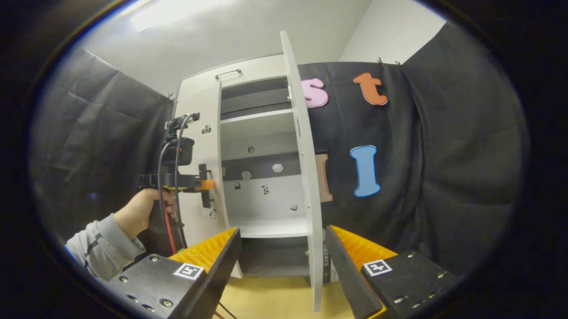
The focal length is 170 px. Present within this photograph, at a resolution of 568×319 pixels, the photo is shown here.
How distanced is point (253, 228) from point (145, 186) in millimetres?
472

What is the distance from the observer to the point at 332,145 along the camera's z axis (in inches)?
34.18

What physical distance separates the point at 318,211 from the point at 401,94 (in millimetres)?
1053

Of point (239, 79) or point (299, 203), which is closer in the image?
point (239, 79)

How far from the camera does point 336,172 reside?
0.850 m

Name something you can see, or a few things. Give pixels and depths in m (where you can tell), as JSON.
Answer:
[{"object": "shoe cabinet", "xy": [254, 75], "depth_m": 0.570}, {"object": "wood floor", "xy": [270, 305]}]

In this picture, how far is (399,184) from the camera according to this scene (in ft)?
2.472

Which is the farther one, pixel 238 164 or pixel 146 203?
pixel 238 164

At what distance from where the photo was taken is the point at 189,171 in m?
0.461

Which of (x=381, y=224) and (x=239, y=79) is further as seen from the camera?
(x=381, y=224)

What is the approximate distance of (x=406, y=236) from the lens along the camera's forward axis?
2.334ft

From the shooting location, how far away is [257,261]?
58.1 centimetres

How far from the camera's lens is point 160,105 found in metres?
0.883

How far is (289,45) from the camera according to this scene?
0.283 metres

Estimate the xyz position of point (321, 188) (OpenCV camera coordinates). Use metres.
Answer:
(0.203, 0.178, 0.855)

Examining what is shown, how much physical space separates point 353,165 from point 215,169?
2.308 feet

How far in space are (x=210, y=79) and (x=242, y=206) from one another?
0.743 m

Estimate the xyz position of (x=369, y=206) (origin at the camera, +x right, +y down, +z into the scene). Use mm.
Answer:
(488, 297, 795)
